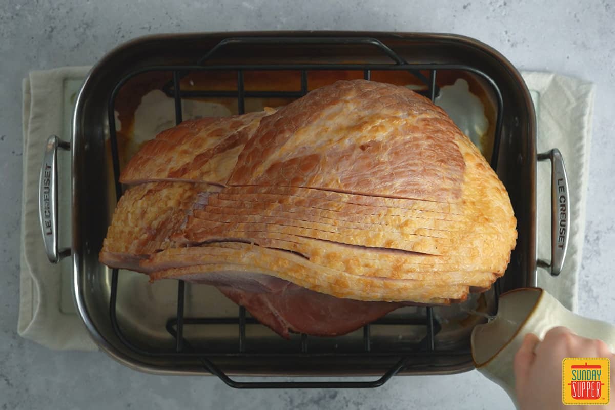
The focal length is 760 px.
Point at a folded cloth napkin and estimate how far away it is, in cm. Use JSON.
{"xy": [56, 114], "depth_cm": 69.0}
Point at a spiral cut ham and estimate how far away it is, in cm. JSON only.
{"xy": [319, 209], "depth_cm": 54.2}
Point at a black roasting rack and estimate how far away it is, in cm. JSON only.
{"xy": [243, 320], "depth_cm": 66.1}
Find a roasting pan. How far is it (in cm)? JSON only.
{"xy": [247, 87], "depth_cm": 68.6}
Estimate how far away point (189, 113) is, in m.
0.69
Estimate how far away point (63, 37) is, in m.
0.70
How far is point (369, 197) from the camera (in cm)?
54.3
